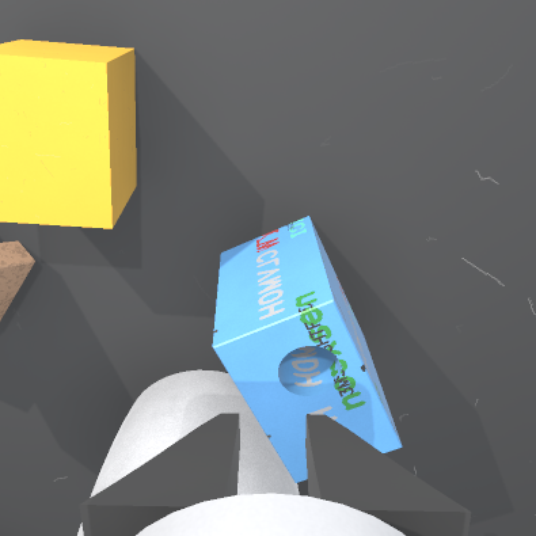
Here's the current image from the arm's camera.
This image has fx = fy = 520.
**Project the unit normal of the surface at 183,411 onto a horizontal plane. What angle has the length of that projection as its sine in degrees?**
84°

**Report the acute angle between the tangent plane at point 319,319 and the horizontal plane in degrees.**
0°

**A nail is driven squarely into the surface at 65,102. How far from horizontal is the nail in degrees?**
90°

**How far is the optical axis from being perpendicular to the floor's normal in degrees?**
61°

